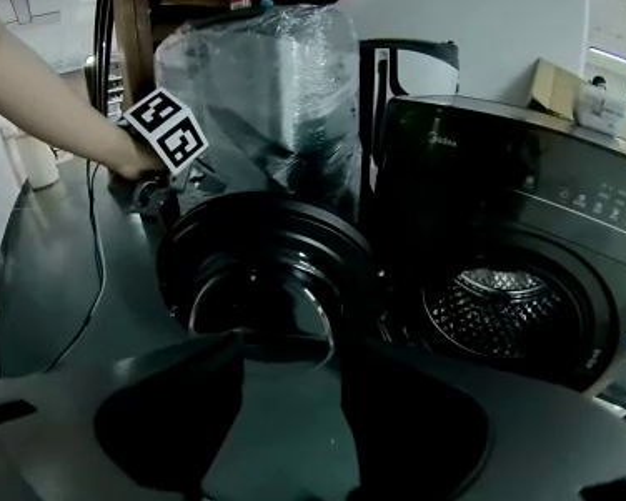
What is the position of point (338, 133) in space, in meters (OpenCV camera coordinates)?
(0.088, -0.372, 0.756)

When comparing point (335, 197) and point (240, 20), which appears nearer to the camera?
point (240, 20)

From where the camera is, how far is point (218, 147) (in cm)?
66.8

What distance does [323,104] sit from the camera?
0.633 meters

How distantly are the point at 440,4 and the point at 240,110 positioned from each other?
1.492m

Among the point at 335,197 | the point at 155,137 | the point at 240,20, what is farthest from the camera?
the point at 335,197

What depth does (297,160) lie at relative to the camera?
26.48 inches

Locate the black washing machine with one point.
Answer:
(536, 233)

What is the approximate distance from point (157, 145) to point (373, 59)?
1206 mm

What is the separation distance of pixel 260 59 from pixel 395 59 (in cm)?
81.6

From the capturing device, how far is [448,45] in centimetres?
92.9

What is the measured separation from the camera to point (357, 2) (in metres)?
1.230

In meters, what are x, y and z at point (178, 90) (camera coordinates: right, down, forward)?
(-0.423, -0.498, 0.631)

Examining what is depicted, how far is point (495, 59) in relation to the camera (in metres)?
1.032

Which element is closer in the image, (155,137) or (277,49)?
(155,137)

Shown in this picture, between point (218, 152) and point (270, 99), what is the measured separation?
0.228 m

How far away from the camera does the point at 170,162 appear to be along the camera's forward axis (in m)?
0.271

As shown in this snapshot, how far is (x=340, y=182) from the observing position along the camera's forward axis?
88.8 cm
